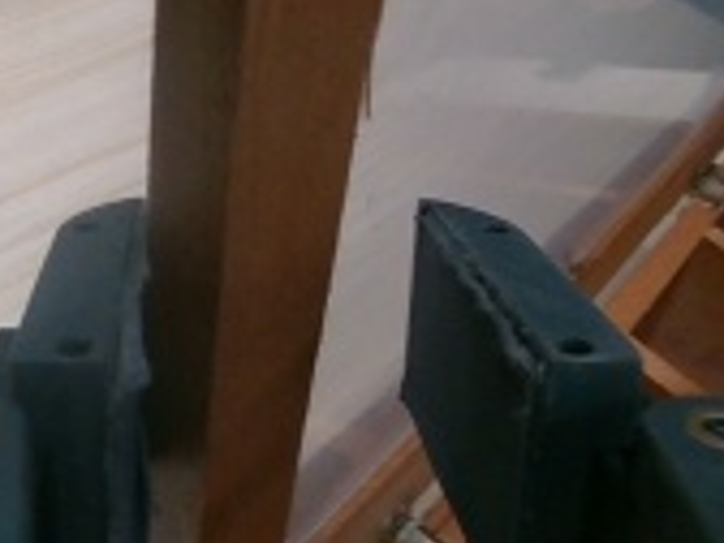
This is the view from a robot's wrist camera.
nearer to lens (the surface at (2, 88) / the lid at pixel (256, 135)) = lid at pixel (256, 135)
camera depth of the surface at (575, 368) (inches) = 2.9
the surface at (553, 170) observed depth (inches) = 6.5
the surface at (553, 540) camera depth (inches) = 3.0
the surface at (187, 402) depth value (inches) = 2.9
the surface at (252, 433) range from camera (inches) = 3.2
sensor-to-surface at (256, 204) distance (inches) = 2.6
